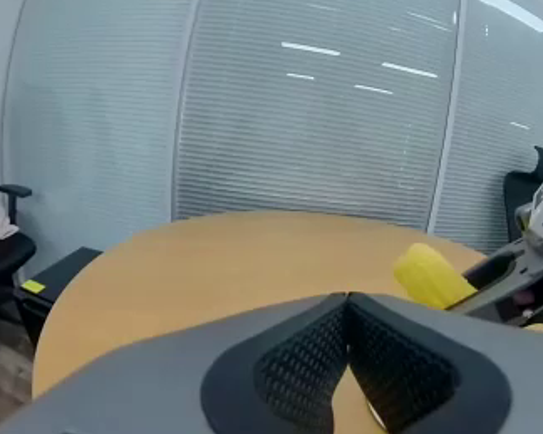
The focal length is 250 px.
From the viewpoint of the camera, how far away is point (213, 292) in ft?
1.48

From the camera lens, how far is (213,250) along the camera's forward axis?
0.60 meters

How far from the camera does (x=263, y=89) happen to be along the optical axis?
0.86 m

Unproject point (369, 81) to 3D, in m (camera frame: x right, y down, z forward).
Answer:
(0.343, -0.501, 0.794)

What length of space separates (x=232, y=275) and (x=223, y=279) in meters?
0.02

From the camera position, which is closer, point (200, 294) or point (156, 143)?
point (200, 294)

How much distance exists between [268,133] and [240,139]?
109mm

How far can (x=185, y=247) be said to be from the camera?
0.60 m

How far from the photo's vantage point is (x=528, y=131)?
2.380ft

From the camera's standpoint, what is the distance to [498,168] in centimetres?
80.3

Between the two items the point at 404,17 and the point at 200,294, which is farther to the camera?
the point at 404,17

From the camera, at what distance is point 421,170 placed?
86.9cm

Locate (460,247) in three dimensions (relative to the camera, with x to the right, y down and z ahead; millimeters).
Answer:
(585, 119, 663)

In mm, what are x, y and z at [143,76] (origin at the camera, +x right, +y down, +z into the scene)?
(-527, -516, 894)

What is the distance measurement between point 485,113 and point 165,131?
4.296 ft

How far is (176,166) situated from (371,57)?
2.796ft

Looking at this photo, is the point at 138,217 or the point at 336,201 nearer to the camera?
the point at 336,201

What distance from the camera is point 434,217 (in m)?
0.91

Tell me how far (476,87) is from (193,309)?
1.19 meters

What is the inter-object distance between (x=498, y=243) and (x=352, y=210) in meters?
0.77

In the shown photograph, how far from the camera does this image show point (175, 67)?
869 millimetres
